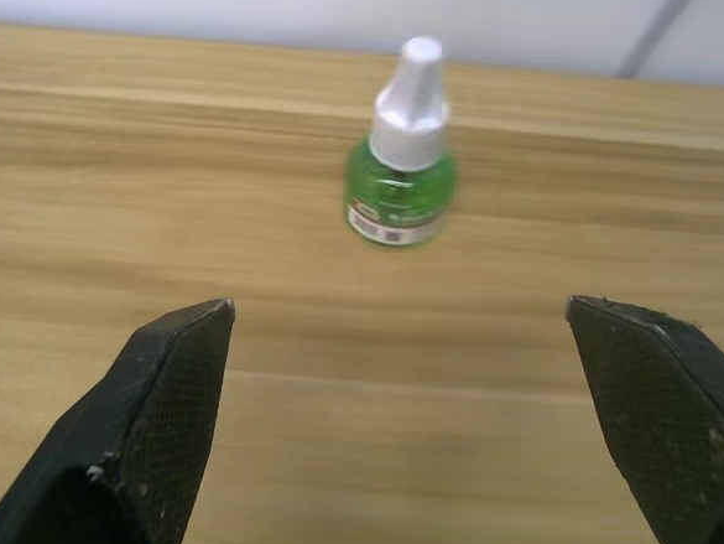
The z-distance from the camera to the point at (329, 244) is 0.191 metres.
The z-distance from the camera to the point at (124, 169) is 0.204 metres.
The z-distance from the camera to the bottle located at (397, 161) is 0.169 metres.
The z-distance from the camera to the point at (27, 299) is 0.169 metres.
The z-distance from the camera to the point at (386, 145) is 0.166 metres.
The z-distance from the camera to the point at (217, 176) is 0.204 metres.
